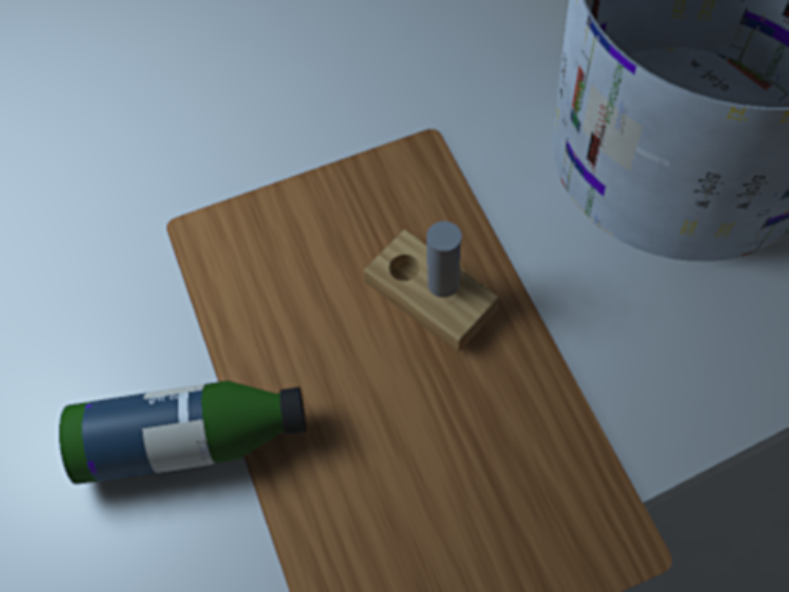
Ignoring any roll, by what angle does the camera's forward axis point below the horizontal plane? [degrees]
62
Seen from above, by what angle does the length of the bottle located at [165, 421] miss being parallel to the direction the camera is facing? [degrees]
86
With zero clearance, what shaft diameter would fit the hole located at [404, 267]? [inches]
0.9
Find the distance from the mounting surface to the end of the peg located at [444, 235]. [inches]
2.5
